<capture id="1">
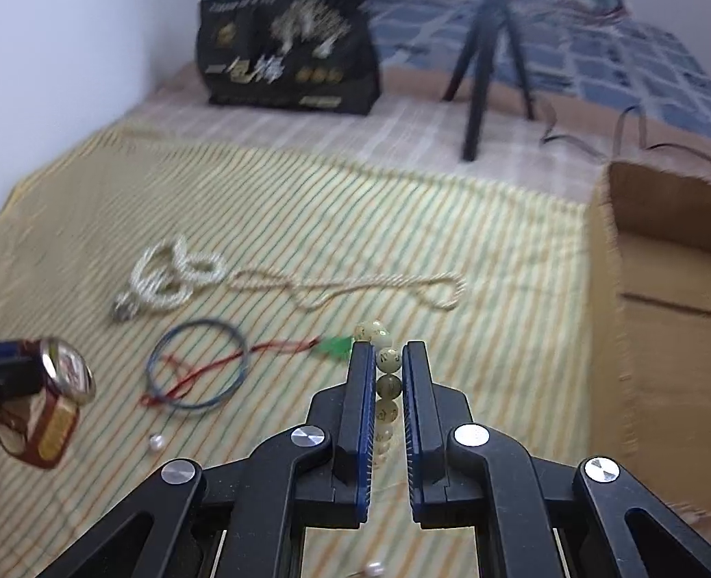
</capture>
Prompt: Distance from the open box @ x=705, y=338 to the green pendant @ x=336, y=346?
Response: That's roughly 26.1 cm.

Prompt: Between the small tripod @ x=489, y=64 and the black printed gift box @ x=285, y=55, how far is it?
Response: Roughly 23.5 cm.

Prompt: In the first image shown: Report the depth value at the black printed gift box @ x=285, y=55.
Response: I'd say 43.4 cm.

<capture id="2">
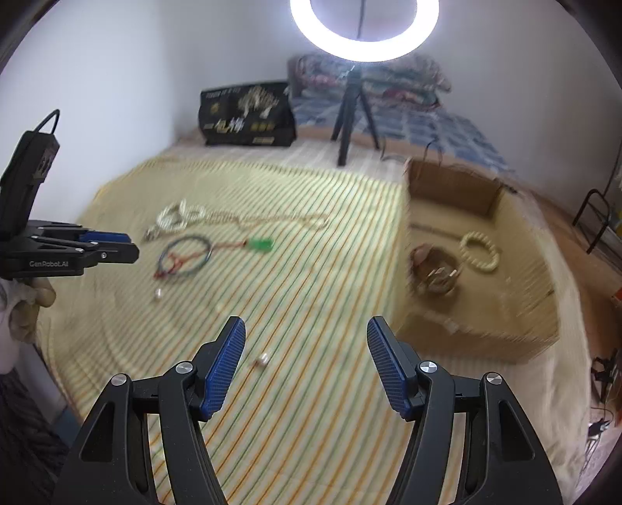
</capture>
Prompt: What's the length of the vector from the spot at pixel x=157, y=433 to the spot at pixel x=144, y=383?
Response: About 13.7 cm apart.

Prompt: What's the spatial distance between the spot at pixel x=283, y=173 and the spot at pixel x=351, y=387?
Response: They're about 33.8 cm apart.

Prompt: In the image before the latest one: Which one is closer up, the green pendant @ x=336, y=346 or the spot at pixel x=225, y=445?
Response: The spot at pixel x=225, y=445, I think.

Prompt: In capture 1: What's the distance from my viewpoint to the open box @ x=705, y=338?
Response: Close to 22.4 cm.

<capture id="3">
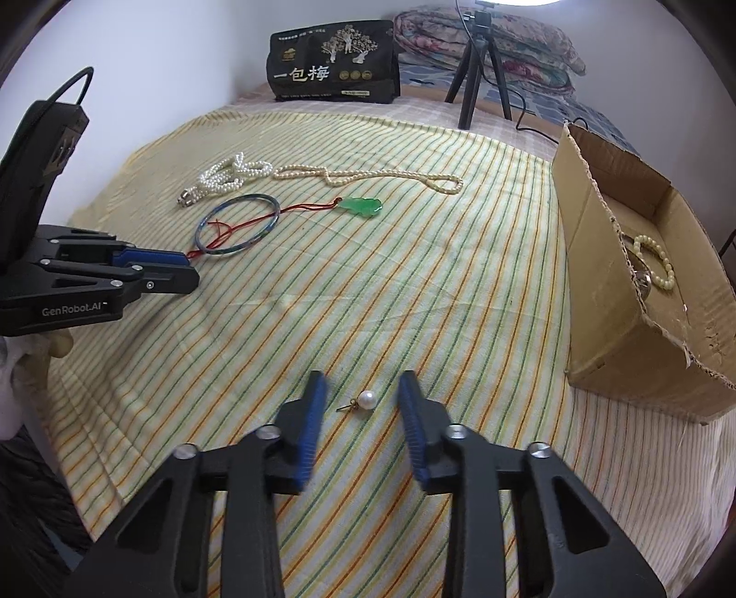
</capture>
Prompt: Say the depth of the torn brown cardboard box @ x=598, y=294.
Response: Roughly 10.2 cm from the viewpoint.

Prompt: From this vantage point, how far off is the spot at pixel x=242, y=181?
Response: Around 22.5 cm.

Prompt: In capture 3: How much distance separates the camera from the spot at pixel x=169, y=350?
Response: The spot at pixel x=169, y=350 sits about 13.7 cm away.

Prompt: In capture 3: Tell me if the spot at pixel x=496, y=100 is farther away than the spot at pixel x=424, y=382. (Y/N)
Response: Y.

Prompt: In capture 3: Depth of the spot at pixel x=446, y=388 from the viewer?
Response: It's about 11.9 cm away.

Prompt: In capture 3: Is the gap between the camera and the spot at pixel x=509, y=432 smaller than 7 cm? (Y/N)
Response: N.

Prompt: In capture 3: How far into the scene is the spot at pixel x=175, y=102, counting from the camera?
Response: I'd say 34.0 cm.

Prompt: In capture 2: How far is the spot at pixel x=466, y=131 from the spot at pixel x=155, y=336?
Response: Just about 127.8 cm.

